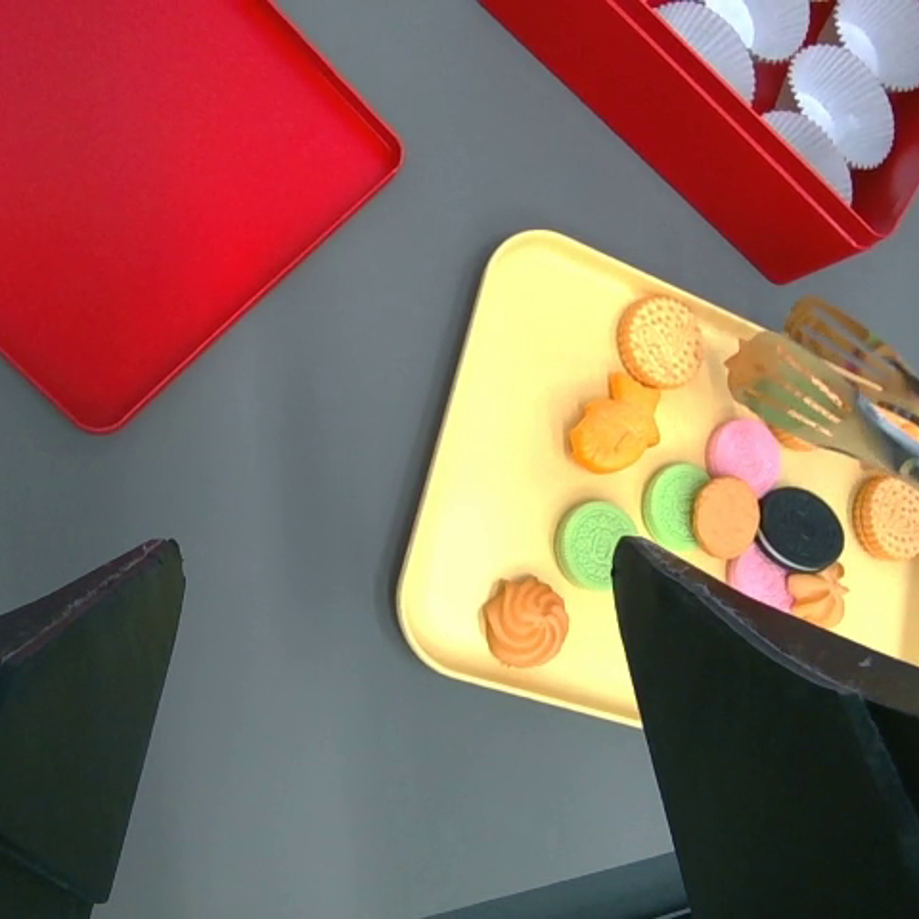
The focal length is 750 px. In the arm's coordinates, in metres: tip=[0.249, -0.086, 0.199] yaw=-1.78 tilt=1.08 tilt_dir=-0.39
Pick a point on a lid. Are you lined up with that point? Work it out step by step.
Lid: pixel (56, 173)
Where the gripper would land if it went straight down: (266, 577)
Gap right in the image ≈ -0.095 m
Gap up in the image ≈ 0.169 m
Image right, in the arm's axes = (cos(yaw), sin(yaw)) = (cos(-1.78), sin(-1.78)) = (-0.208, -0.978)
Image up, in the arm's axes = (-sin(yaw), cos(yaw)) = (0.978, -0.208)
Move = gap right · image right + gap up · image up = -0.095 · (-0.208, -0.978) + 0.169 · (0.978, -0.208) = (0.185, 0.058) m
Goal = tip + move = (0.249, -0.086) + (0.185, 0.058) = (0.434, -0.028) m
Length of the move = √(0.185² + 0.058²) = 0.194 m
Lined up (within 0.02 m)? 0.194 ≥ 0.02, so no
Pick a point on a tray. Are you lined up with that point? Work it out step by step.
Tray: pixel (506, 403)
Where the gripper would land if it went straight down: (266, 577)
Gap right in the image ≈ 0.113 m
Gap up in the image ≈ 0.083 m
Image right, in the arm's axes = (cos(yaw), sin(yaw)) = (cos(-1.78), sin(-1.78)) = (-0.208, -0.978)
Image up, in the arm's axes = (-sin(yaw), cos(yaw)) = (0.978, -0.208)
Move = gap right · image right + gap up · image up = 0.113 · (-0.208, -0.978) + 0.083 · (0.978, -0.208) = (0.058, -0.128) m
Goal = tip + move = (0.249, -0.086) + (0.058, -0.128) = (0.307, -0.214) m
Length of the move = √(0.058² + (-0.128)²) = 0.141 m
Lined up (within 0.02 m)? 0.141 ≥ 0.02, so no
